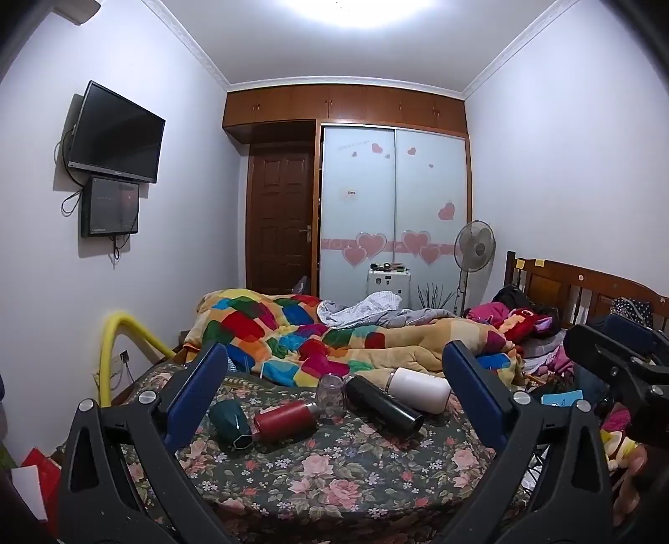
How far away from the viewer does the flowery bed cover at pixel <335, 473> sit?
0.34m

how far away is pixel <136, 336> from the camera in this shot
1.18m

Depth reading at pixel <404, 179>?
2.28m

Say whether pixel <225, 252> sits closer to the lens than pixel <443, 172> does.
no

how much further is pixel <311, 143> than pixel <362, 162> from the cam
0.53m

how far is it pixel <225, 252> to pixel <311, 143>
1.61m

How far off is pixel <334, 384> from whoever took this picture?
0.49m

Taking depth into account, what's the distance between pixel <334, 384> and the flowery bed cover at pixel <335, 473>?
0.19m

